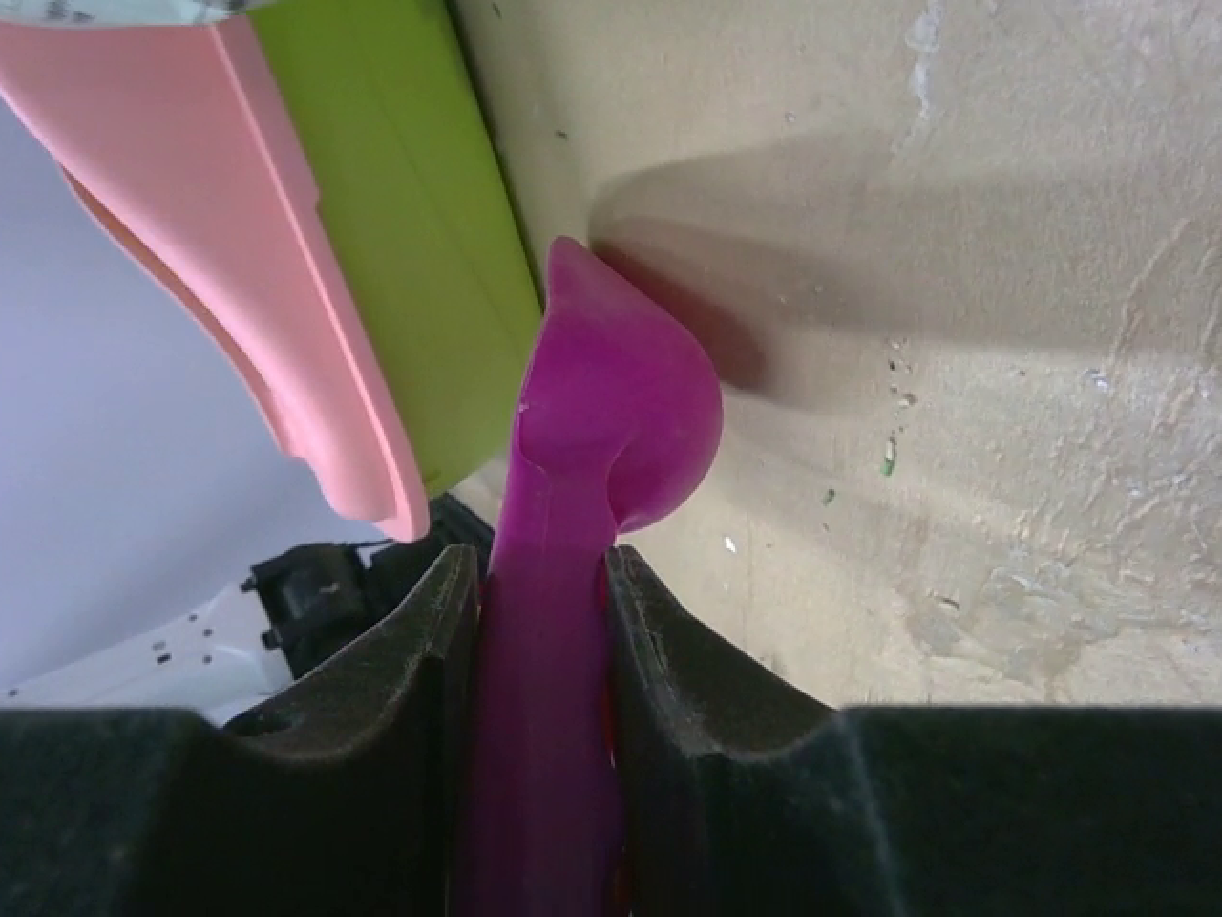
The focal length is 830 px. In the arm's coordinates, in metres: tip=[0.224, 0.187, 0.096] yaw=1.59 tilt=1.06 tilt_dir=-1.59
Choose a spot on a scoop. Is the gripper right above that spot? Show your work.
Scoop: at (617, 421)
Spot straight below the gripper: (900, 391)
Error right in the image ≈ -0.022 m
Error up in the image ≈ 0.000 m
Image right, in the arm's axes = (cos(yaw), sin(yaw)) = (cos(1.59), sin(1.59)) = (-0.019, 1.000)
Image up, in the arm's axes = (-sin(yaw), cos(yaw)) = (-1.000, -0.019)
Move = error right * image right + error up * image up = -0.022 * (-0.019, 1.000) + 0.000 * (-1.000, -0.019) = (0.000, -0.022) m
New position = tip + move = (0.224, 0.187) + (0.000, -0.022) = (0.224, 0.165) m
Length of the move = sqrt(0.000^2 + (-0.022)^2) = 0.022 m
Lined up (within 0.02 m)? 0.022 >= 0.02, so no
